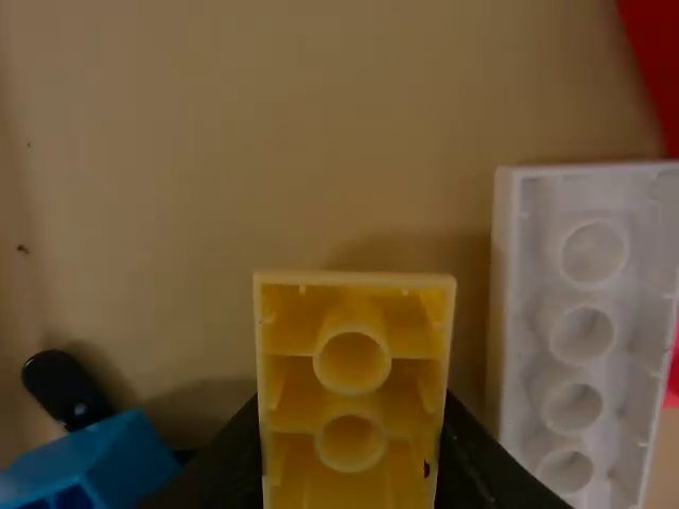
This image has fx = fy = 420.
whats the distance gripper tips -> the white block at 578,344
Distance is 51 mm.
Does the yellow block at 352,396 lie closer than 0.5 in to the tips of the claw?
No
